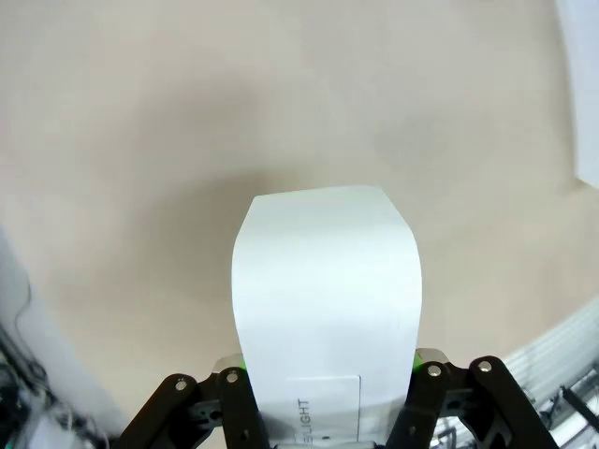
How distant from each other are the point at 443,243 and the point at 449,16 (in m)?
0.167

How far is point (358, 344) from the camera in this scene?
0.266ft

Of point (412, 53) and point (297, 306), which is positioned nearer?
point (297, 306)

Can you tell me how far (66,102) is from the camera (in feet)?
0.545

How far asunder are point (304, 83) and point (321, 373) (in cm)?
16.1

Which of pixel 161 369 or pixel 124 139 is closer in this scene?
pixel 124 139

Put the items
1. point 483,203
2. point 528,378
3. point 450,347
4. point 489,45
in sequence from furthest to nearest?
point 528,378 → point 450,347 → point 483,203 → point 489,45

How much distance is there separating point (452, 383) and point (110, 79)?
8.91 inches

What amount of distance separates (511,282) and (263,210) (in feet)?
0.908

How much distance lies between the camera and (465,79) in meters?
0.198

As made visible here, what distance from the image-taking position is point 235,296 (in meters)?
0.078

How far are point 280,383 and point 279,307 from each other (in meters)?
0.026

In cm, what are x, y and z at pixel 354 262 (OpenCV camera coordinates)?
(1.2, 0.7, 7.8)

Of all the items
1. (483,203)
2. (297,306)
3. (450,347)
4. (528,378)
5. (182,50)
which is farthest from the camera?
(528,378)

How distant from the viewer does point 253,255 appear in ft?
0.263

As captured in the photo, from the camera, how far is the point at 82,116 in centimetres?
17.2

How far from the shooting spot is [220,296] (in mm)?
232

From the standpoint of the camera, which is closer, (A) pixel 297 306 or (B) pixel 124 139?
(A) pixel 297 306

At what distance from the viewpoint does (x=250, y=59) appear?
0.177m

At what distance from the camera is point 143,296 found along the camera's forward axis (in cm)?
22.3

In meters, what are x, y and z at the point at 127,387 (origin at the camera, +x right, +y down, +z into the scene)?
(-0.153, 0.140, 0.251)

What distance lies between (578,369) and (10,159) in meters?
1.139

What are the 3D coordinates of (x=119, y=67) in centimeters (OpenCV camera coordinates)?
(-10.8, -9.7, 16.6)
